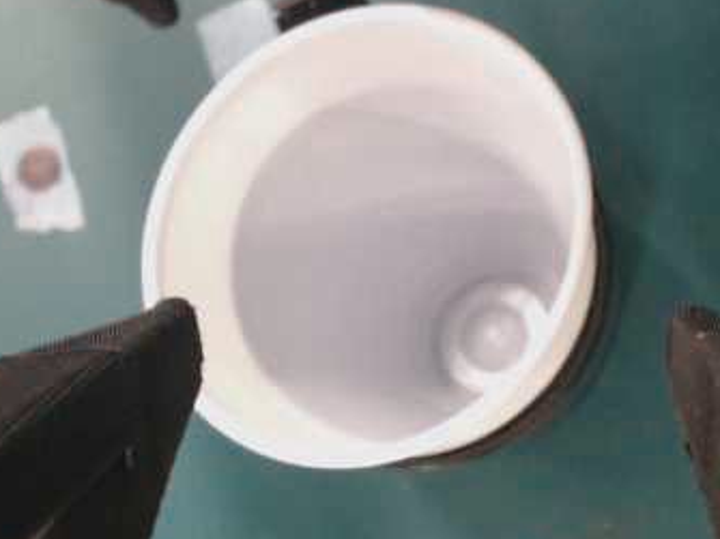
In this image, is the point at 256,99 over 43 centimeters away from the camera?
no
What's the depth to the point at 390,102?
~25.7 centimeters
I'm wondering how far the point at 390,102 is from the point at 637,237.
~7.7 centimeters
